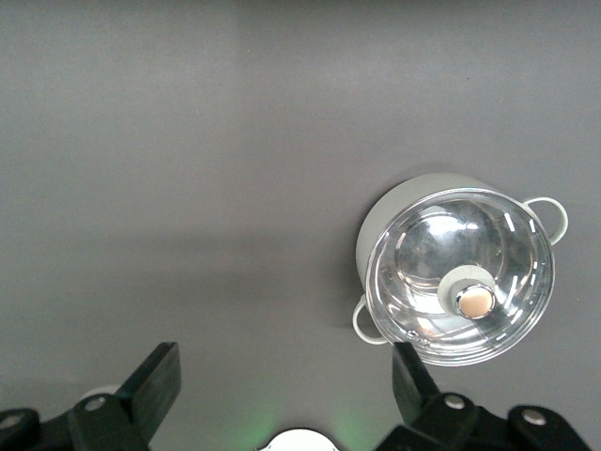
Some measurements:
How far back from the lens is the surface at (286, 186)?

576 millimetres.

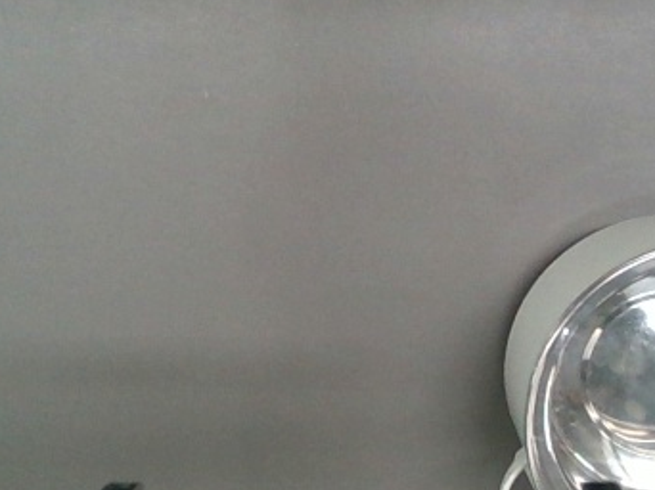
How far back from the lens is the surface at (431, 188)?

598 millimetres.

